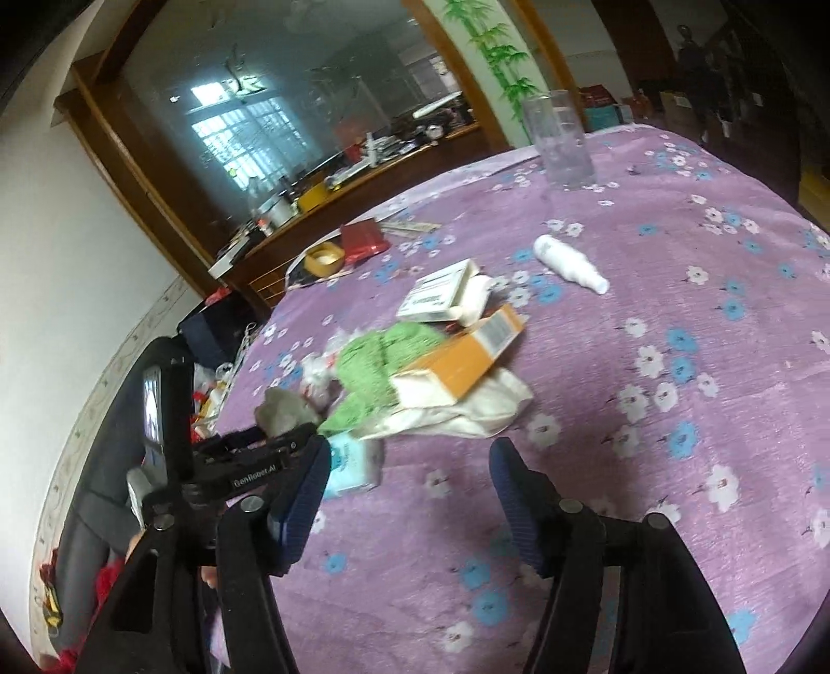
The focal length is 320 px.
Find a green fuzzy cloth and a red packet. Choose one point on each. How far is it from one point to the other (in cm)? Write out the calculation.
Green fuzzy cloth: at (370, 359), depth ≈ 24.0 cm
Red packet: at (361, 239), depth ≈ 56.3 cm
Difference in the image plane ≈ 23.0 cm
Depth difference = 56.3 − 24.0 = 32.3 cm
Straight-line distance = √(difference in the image plane² + depth difference²) = √(23.0² + 32.3²) = 39.7 cm
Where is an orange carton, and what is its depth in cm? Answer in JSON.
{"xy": [436, 380], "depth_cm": 17.6}
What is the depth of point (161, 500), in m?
0.14
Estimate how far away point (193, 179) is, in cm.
106.6
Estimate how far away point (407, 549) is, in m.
0.18
